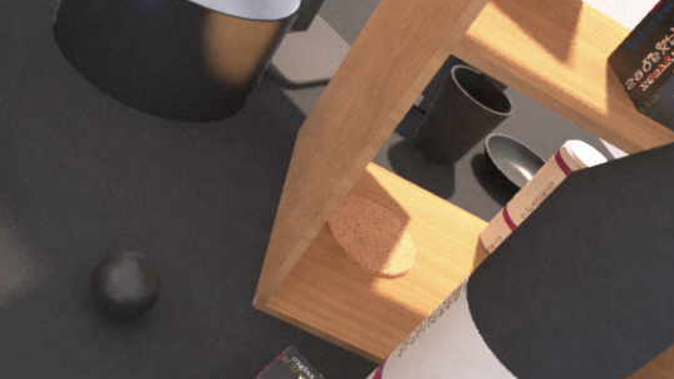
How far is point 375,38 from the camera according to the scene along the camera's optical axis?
533 mm

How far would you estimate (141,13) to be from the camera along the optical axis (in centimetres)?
52.2

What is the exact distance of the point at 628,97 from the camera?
442 mm

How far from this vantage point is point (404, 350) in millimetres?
396

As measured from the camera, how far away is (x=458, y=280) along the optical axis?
62.9cm

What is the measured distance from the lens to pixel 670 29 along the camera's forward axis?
43.2 centimetres

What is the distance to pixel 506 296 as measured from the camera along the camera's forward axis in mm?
332

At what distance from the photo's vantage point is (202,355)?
17.34 inches

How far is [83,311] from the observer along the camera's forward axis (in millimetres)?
418

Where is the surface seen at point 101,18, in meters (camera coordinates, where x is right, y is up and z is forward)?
(-0.188, 0.137, 0.538)
